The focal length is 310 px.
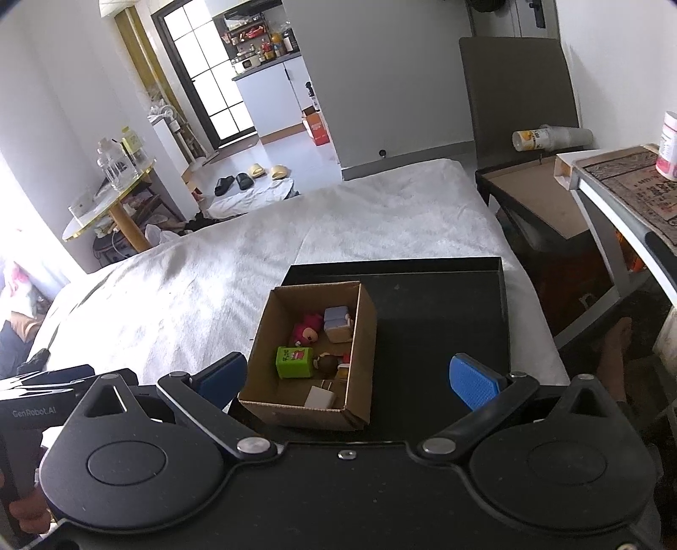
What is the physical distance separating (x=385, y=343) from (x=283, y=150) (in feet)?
6.94

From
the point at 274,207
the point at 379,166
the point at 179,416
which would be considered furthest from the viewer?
the point at 379,166

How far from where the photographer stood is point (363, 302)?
42.2 centimetres

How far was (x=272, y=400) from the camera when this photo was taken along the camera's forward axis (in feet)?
1.37

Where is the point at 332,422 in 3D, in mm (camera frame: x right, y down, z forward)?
(-18, 165, 346)

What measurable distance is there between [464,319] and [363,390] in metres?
0.19

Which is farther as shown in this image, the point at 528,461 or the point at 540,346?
the point at 540,346

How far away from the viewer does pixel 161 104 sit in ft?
7.33

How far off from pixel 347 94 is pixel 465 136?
680mm

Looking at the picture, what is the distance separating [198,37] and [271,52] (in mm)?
826

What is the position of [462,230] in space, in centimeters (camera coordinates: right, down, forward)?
(22.0, -10.2, 57.2)

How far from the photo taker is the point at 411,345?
446mm

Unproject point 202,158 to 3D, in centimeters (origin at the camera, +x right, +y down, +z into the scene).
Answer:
(-140.2, -120.1, 264.2)

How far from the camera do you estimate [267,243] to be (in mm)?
745

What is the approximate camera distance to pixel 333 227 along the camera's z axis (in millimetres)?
710

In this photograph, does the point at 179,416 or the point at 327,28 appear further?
the point at 327,28

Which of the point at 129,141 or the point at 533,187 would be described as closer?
the point at 533,187

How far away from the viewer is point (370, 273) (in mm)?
561

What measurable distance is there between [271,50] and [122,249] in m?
1.98

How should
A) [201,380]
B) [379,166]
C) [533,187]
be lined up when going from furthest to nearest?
[379,166] > [533,187] > [201,380]

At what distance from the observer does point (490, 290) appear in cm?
46.7

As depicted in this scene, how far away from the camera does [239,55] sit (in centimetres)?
203.0

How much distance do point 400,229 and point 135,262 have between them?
876 mm
